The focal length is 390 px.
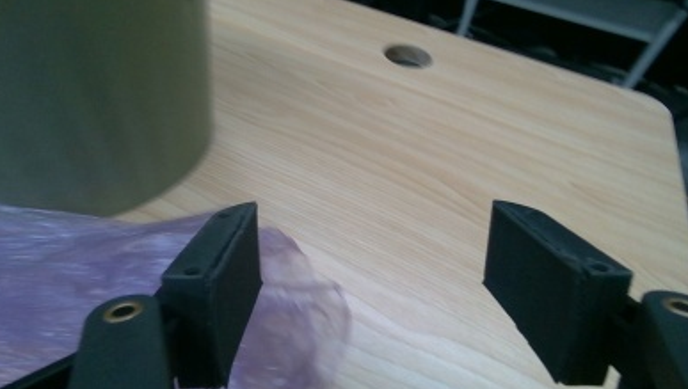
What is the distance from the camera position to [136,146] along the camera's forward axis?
0.208 meters

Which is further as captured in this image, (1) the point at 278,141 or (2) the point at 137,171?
(1) the point at 278,141

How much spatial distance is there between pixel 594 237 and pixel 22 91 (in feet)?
1.047

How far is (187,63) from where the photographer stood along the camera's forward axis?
0.212 m

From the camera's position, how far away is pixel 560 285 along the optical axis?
0.236 feet

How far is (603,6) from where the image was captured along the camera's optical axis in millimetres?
1595

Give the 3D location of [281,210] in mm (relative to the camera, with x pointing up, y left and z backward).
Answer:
(-10, 38, -236)

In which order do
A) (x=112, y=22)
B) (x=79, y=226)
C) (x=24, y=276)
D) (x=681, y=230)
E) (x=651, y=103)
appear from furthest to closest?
(x=651, y=103) > (x=681, y=230) > (x=79, y=226) > (x=24, y=276) > (x=112, y=22)

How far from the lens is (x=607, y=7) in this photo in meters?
1.592

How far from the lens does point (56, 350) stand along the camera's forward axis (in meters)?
0.165

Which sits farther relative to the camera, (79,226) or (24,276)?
(79,226)

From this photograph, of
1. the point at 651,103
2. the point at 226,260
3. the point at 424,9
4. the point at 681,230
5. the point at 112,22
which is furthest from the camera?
the point at 424,9

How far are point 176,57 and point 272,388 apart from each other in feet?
0.558

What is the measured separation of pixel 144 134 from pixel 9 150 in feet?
0.190

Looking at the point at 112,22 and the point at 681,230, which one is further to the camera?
the point at 681,230

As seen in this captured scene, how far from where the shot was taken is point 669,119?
36.4 cm

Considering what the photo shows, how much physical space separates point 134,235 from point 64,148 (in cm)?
5.5

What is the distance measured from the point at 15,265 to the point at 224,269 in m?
0.183

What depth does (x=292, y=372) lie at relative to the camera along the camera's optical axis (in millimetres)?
171

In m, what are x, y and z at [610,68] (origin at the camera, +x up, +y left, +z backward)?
(0.609, -1.285, -1.870)

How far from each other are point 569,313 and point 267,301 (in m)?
0.150

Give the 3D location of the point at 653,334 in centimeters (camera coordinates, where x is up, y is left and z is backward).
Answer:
(-2.1, -4.6, -5.8)

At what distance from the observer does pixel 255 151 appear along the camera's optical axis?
26.9cm
